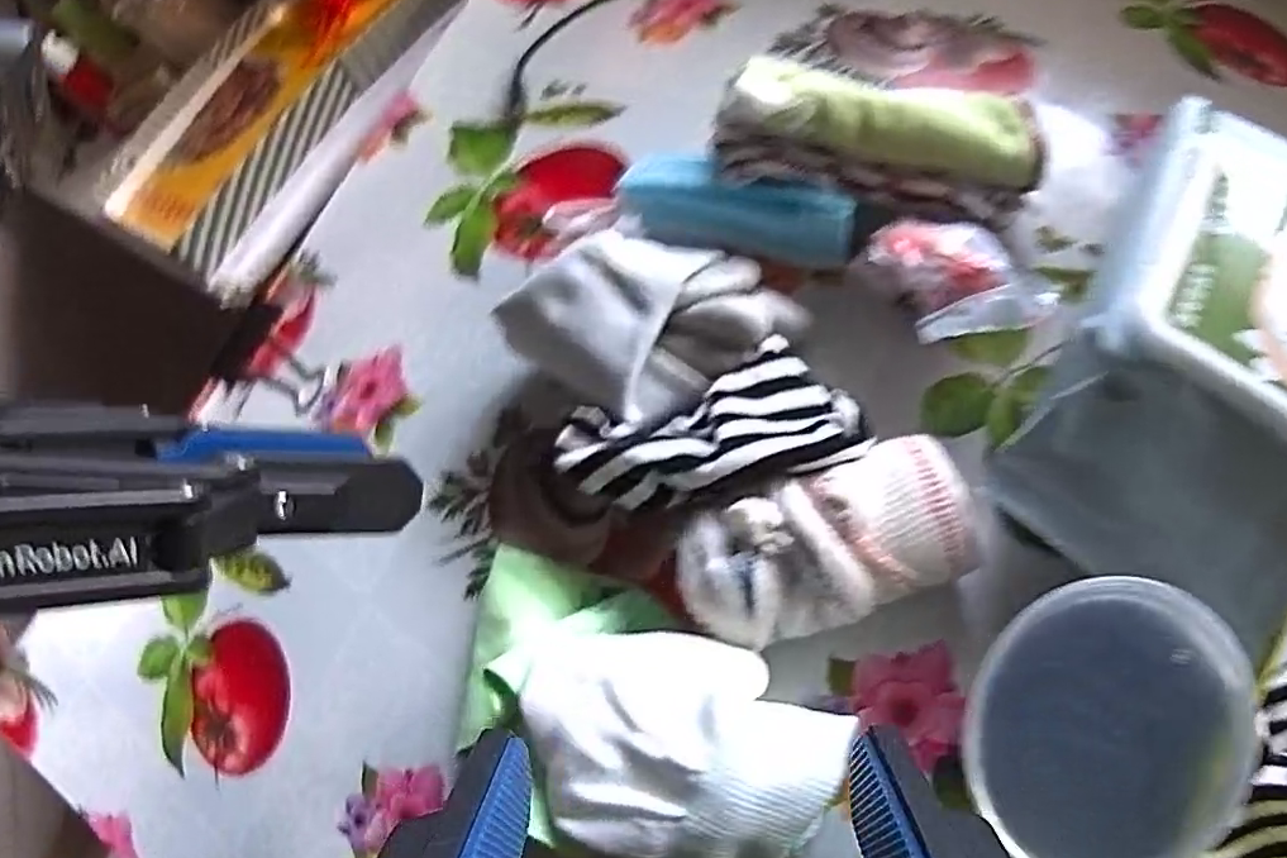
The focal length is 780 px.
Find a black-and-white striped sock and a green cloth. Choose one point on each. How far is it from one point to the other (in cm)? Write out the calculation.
Black-and-white striped sock: at (766, 419), depth ~ 21.8 cm
Green cloth: at (949, 133), depth ~ 21.8 cm
Difference across the image ~ 11.7 cm
Depth difference = 21.8 - 21.8 = 0.0 cm
Total distance = sqrt(difference across the image**2 + depth difference**2) = sqrt(11.7**2 + 0.0**2) = 11.7 cm
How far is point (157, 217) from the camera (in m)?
0.44
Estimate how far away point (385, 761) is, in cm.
26.1
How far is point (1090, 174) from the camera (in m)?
0.25
